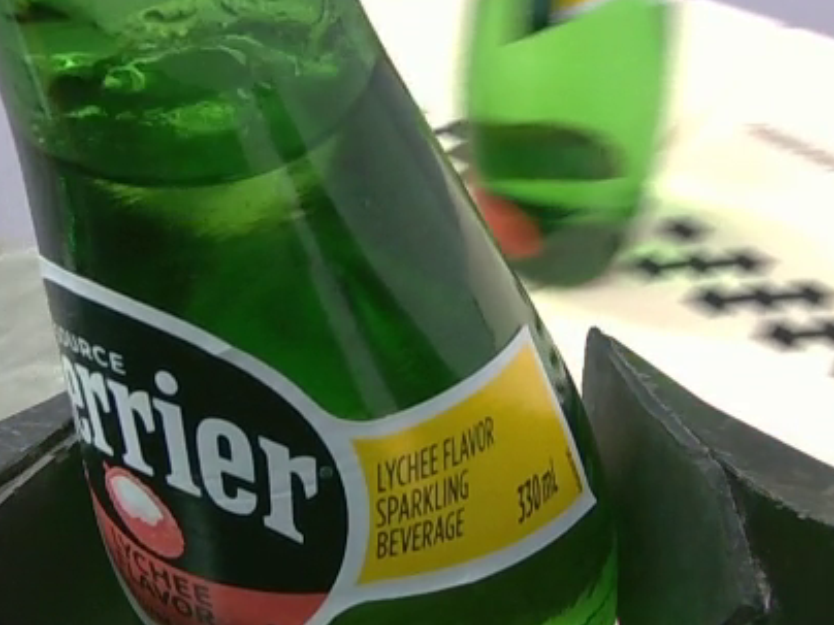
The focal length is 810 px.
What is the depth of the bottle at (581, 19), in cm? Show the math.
True span ~ 5.5 cm
Endpoints: (473, 10), (670, 28)
Span in the image = sqrt((670 - 473)**2 + (28 - 10)**2) = 198 px
Distance from the camera = focal length * true span / span in the image = 810 * 5.5 / 198 = 22.5 cm
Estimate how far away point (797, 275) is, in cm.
28.5
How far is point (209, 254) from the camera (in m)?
0.07
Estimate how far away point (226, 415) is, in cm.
6.8
